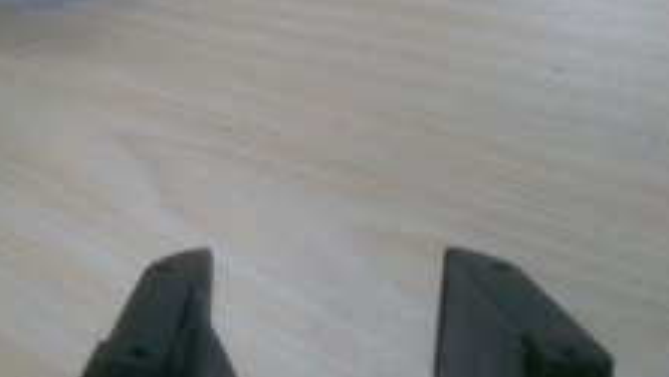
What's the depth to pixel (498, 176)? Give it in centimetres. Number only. 17.0
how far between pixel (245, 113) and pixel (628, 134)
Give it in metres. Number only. 0.103
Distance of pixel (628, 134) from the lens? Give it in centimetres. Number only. 17.1
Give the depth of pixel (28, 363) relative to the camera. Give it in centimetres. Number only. 16.2
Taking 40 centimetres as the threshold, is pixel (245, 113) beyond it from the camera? No
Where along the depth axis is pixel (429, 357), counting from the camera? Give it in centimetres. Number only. 14.6
